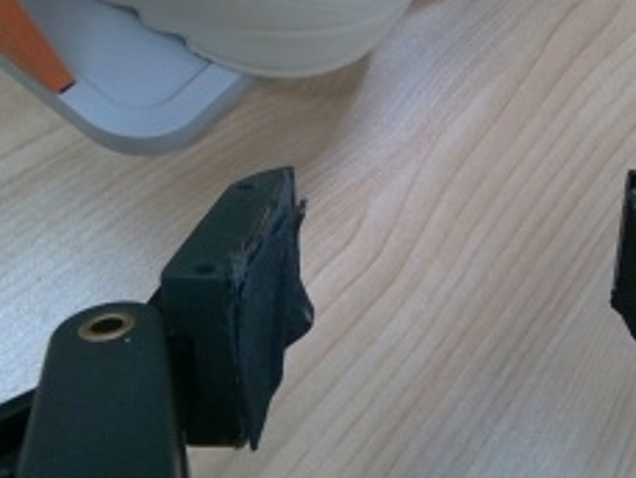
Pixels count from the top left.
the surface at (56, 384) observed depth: 6.6 cm
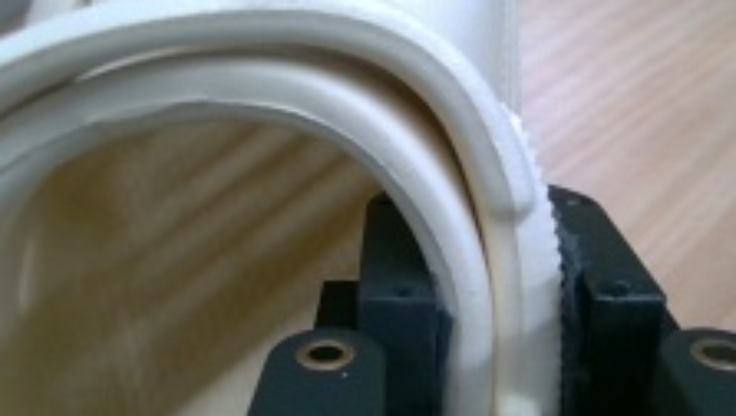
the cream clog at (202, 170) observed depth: 19.8 cm
